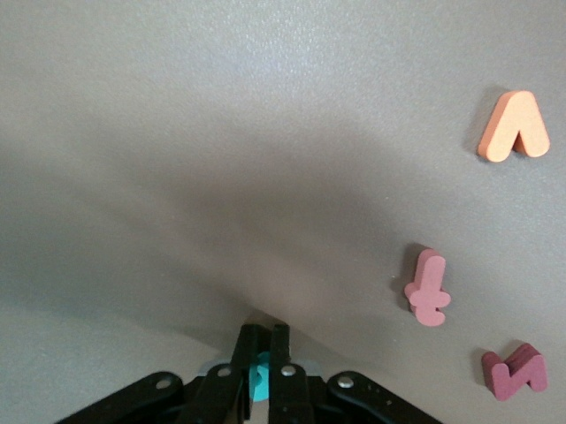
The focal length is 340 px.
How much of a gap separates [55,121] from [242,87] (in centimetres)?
7.1

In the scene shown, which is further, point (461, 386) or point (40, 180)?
point (461, 386)

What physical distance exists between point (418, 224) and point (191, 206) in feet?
0.302

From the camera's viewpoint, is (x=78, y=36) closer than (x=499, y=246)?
Yes

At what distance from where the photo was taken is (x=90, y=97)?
0.406 feet

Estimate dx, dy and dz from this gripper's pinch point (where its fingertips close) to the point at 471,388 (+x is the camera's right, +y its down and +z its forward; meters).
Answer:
(0.101, 0.022, 0.002)

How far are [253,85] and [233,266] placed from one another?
0.238 ft

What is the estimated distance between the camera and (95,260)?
0.472ft

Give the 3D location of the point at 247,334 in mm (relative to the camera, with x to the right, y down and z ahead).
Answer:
(-17, 52, 149)

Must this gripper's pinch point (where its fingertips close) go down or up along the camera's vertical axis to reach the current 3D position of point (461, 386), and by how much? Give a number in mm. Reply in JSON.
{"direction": "down", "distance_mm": 21}

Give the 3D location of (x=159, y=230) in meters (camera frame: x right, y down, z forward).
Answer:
(-0.051, 0.006, 0.140)

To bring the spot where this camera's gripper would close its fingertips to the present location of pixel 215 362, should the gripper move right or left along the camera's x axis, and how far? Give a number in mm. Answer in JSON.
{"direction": "left", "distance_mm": 23}

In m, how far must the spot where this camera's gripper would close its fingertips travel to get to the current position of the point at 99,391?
0.084

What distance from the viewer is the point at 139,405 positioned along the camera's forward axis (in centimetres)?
9.9

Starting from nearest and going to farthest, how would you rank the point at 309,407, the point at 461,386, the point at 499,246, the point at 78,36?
the point at 309,407
the point at 78,36
the point at 499,246
the point at 461,386

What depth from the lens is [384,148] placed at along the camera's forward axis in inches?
5.11

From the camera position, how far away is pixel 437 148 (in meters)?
0.130

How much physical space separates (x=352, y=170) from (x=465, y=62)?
5.4 centimetres

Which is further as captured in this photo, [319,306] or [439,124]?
[319,306]

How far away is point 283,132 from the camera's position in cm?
12.8

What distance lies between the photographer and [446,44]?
0.390ft

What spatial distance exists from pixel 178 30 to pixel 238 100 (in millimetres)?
30

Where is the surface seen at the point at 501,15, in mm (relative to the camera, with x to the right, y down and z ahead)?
(74, -69, 116)

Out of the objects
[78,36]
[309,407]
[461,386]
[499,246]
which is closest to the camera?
[309,407]

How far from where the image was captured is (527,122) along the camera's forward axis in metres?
0.121

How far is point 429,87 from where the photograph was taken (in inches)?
4.84

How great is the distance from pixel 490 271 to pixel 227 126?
0.125 meters
